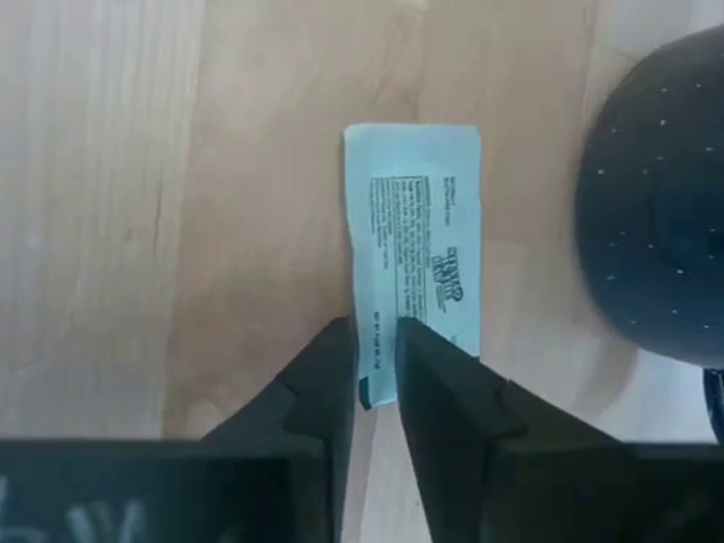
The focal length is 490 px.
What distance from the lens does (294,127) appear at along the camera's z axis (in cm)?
8.5

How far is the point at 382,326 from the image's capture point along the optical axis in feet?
0.34

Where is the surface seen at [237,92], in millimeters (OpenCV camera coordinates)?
(-21, -30, 80)

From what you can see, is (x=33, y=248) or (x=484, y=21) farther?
(x=484, y=21)

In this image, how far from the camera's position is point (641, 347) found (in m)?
0.13

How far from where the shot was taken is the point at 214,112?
79 mm

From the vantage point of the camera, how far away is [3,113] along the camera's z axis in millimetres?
67

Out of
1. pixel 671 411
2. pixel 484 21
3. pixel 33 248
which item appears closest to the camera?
pixel 33 248

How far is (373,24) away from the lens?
0.09 meters

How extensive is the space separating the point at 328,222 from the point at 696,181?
76 mm

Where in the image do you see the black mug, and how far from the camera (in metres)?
(693, 211), 0.105 metres

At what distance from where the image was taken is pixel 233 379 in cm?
8.8

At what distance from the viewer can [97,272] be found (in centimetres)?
7.6

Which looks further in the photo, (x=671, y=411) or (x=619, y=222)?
(x=671, y=411)

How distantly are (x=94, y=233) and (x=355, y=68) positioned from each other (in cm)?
5.3

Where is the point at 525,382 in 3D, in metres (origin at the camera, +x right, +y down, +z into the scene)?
(0.038, 0.026, 0.118)

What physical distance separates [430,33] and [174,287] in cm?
6.8

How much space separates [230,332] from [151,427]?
0.02 meters
